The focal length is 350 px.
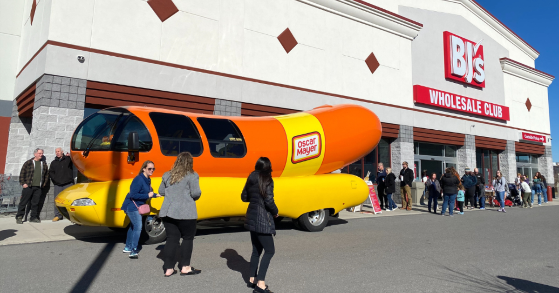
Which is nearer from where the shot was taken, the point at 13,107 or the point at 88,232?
the point at 88,232

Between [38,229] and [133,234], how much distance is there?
11.5 ft

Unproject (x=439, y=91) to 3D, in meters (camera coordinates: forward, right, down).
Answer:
(18.91, 8.60, -2.96)

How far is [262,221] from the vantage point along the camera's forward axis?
402cm

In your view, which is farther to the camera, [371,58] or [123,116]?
[371,58]

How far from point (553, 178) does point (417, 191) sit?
16969 millimetres

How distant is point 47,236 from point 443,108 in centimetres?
1864

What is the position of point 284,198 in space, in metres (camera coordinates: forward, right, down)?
(7.49, 0.10, 1.11)

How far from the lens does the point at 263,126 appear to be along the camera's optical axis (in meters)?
7.80

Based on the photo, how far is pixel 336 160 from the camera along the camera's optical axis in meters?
8.74

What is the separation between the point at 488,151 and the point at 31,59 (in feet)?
80.0

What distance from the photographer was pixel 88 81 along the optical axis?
397 inches

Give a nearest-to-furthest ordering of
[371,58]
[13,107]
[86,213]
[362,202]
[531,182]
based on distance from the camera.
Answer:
[86,213] → [362,202] → [13,107] → [371,58] → [531,182]

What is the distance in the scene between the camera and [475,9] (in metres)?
21.8

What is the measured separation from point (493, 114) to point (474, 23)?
5.79m

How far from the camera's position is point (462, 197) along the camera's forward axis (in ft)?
41.3

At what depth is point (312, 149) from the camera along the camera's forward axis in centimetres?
818

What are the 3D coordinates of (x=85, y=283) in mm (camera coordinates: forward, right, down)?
(4141, -2278, 1616)

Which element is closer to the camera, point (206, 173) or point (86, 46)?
point (206, 173)

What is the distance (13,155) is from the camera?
12.0 m

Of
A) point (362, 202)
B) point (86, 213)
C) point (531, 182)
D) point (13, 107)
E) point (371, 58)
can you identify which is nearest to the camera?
point (86, 213)

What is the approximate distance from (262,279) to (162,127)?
3.82 metres

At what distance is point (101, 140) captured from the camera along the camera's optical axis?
6.35 meters
